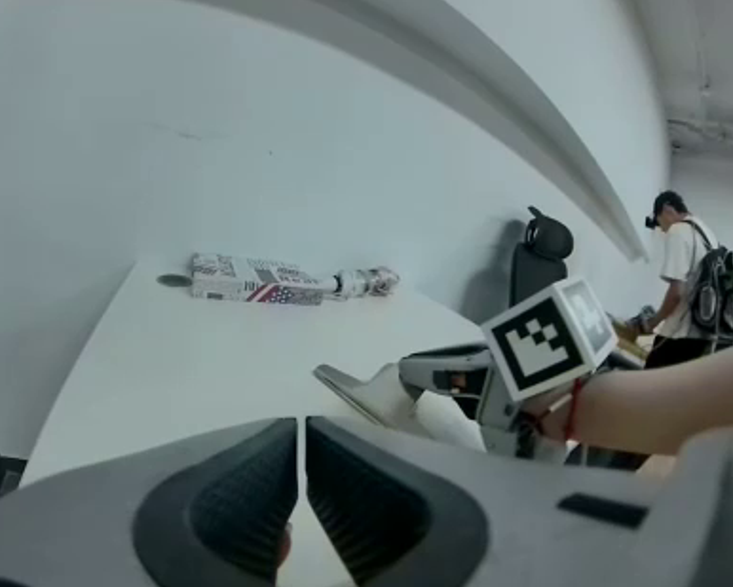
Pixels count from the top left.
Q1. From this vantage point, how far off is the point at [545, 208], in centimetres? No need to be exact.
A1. About 127 cm from the camera.

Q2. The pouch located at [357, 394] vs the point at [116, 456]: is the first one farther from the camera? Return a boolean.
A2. true

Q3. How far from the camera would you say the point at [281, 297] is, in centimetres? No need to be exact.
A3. I'd say 52 cm.

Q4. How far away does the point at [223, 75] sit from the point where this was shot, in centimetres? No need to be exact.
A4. That's 43 cm.

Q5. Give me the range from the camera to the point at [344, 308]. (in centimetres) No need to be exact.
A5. The camera is 61 cm from the point at [344, 308].

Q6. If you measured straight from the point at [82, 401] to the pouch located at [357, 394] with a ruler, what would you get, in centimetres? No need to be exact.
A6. Just about 29 cm.

